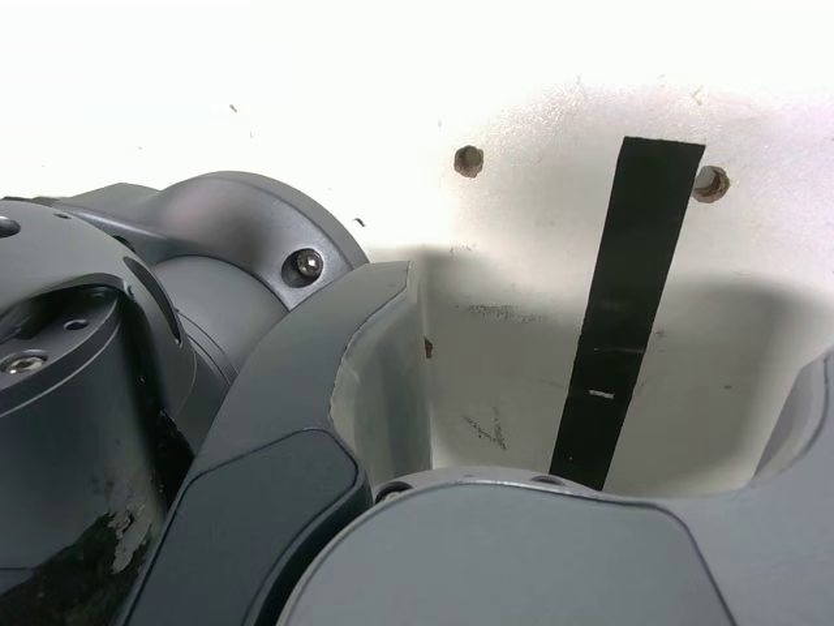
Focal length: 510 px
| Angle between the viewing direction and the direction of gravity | 32 degrees |
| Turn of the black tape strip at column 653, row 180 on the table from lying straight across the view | 88 degrees |
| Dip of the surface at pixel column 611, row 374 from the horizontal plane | 1 degree |
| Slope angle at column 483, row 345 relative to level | 0 degrees |
